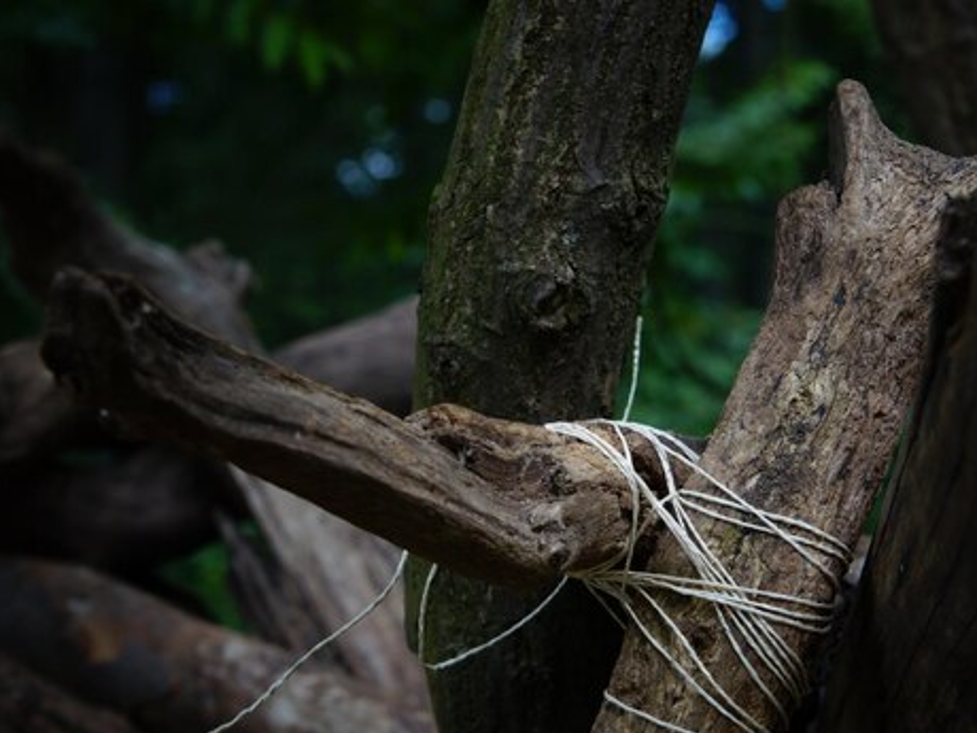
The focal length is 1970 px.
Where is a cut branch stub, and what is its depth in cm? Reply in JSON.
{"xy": [343, 440], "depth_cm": 71.7}
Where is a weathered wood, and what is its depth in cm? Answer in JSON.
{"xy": [782, 466], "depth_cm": 83.7}
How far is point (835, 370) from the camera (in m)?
0.85
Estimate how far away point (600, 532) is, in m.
0.80
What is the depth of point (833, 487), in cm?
83.9
